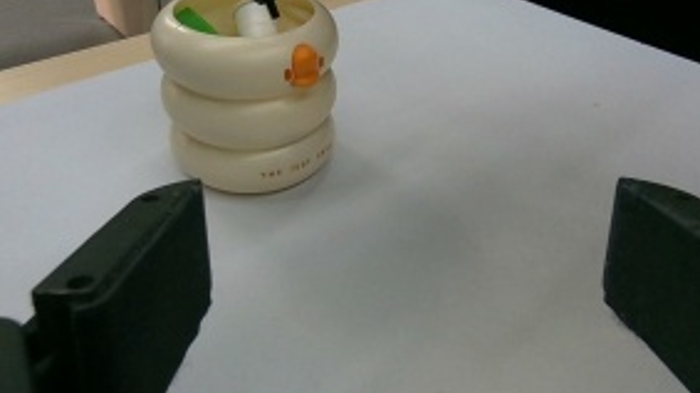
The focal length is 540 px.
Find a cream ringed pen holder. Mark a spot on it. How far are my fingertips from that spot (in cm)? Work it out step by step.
Where the fingertips would meet: at (411, 206), depth ≈ 11.4 cm
Cream ringed pen holder: at (248, 85), depth ≈ 27.1 cm
Ahead = object depth - fingertip depth = 27.1 - 11.4 = 15.7 cm
Right of the fingertips ≈ -6.9 cm
Down from the fingertips ≈ -5.1 cm
Straight-line distance = sqrt(ahead^2 + right^2 + down^2) = sqrt(15.7^2 + (-6.9)^2 + (-5.1)^2) = 17.9 cm
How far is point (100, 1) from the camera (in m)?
2.096
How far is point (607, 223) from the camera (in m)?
0.326
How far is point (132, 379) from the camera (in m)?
0.071
